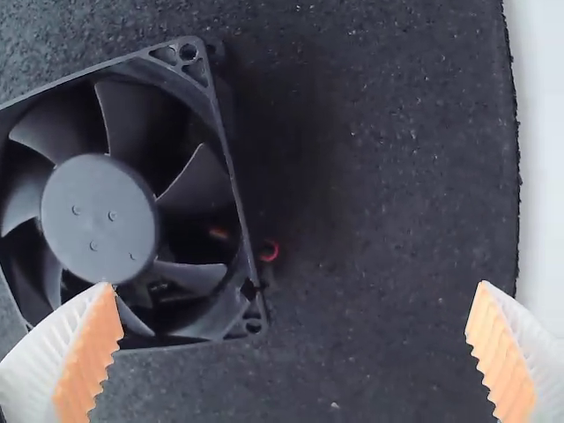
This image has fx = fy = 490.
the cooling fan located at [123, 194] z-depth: 13.2 centimetres
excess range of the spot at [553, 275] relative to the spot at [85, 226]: 3.5 centimetres
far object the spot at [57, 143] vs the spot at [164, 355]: the spot at [164, 355]
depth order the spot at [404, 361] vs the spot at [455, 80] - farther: the spot at [404, 361]
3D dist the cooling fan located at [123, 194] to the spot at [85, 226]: 1.8 centimetres
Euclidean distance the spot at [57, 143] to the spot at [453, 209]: 13.3 centimetres
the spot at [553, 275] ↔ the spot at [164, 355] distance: 16.6 centimetres
